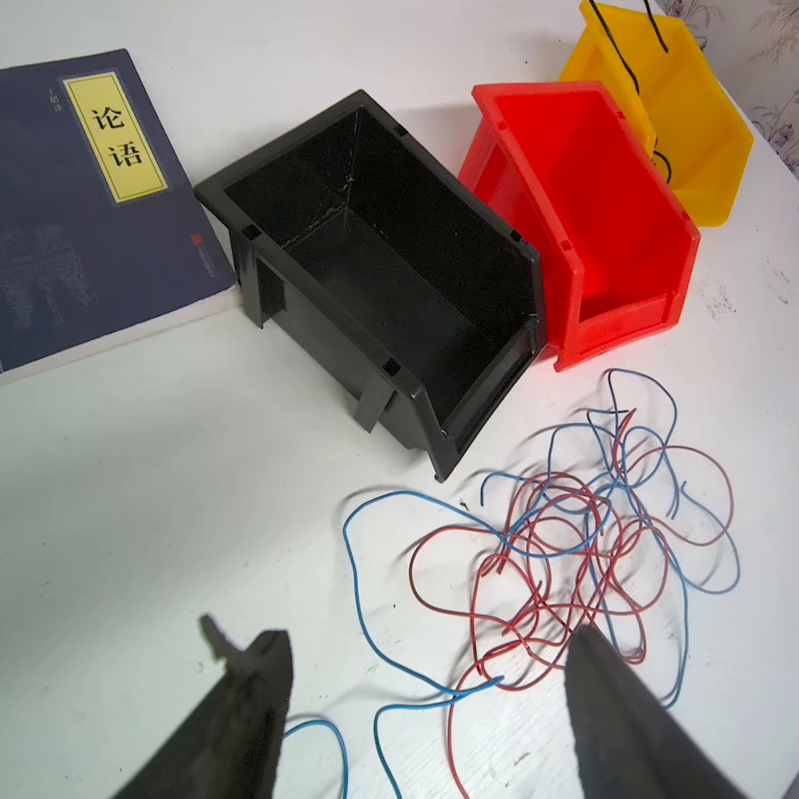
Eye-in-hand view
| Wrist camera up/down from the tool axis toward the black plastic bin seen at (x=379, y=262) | Up. |
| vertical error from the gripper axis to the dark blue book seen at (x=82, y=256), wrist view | Up 0.039 m. |
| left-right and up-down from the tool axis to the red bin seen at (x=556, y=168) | Right 0.109 m, up 0.076 m. |
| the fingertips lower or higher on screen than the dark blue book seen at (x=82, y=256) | Lower. |
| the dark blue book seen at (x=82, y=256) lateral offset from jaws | Left 0.195 m. |
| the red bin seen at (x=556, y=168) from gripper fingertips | 0.389 m. |
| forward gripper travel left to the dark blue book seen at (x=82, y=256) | 0.193 m. |
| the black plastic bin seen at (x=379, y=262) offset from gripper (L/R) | Left 0.036 m. |
